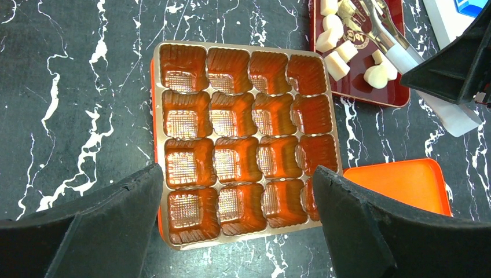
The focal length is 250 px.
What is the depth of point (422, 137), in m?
0.39
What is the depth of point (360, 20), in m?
0.39
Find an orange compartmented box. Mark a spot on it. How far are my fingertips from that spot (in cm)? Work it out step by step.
Where the fingertips would meet: at (237, 171), depth ≈ 14.9 cm
Orange compartmented box: at (246, 133), depth ≈ 26.7 cm
Ahead = object depth - fingertip depth = 26.7 - 14.9 = 11.8 cm
Right of the fingertips ≈ 0.8 cm
Down from the fingertips ≈ -2.6 cm
Straight-line distance = √(ahead² + right² + down²) = √(11.8² + 0.8² + (-2.6)²) = 12.1 cm
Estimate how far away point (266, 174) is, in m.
0.28
